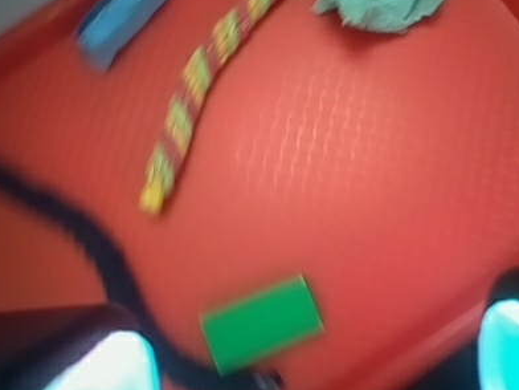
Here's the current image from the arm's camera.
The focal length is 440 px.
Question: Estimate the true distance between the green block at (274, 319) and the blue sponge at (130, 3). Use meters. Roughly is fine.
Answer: approx 0.20 meters

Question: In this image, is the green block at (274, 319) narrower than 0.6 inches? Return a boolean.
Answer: False

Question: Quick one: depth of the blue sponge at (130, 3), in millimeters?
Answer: It's about 261 millimeters away.

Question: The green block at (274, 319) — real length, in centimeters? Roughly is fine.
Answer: around 6 centimeters

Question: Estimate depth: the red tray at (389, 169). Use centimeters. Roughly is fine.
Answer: Roughly 26 centimeters from the viewpoint.

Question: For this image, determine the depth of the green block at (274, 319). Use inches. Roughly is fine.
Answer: The green block at (274, 319) sits about 9 inches away.

